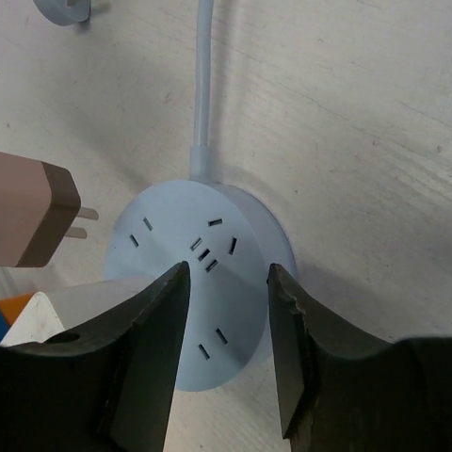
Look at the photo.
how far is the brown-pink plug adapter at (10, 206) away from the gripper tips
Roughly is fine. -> The separation between the fingertips and the brown-pink plug adapter at (10, 206) measures 8 centimeters.
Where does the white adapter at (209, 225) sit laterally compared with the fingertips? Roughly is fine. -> The lateral offset of the white adapter at (209, 225) from the gripper fingertips is 1 centimeter to the left.
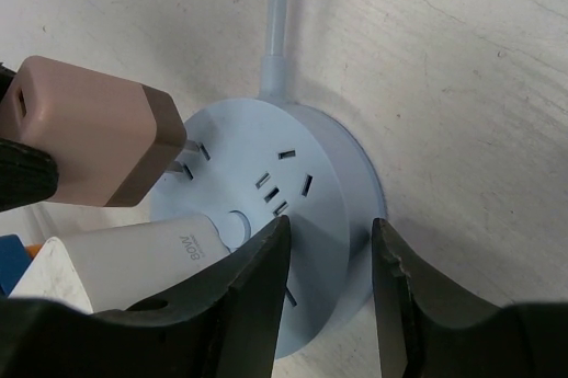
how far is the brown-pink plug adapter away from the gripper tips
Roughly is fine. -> The separation between the fingertips and the brown-pink plug adapter measures 7 centimeters.
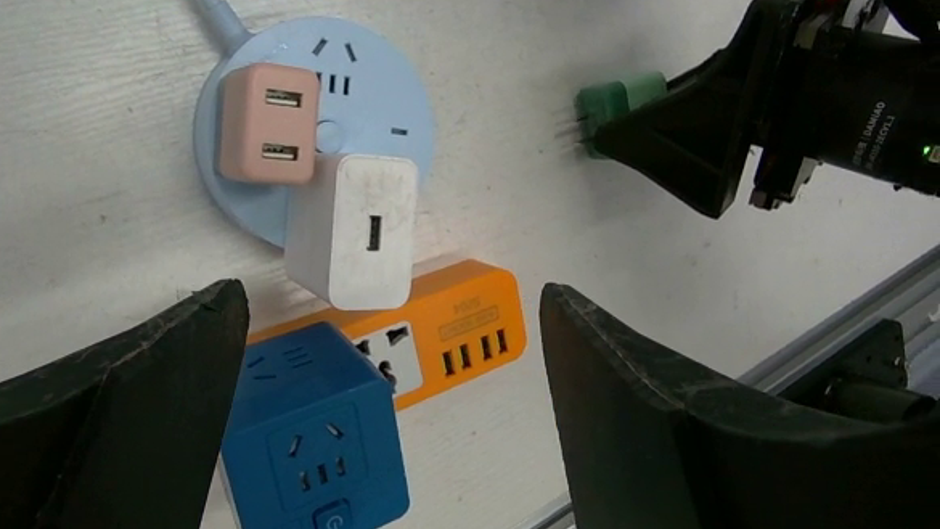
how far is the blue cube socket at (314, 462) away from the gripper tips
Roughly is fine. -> The separation between the fingertips and the blue cube socket at (314, 462) measures 9 centimeters.
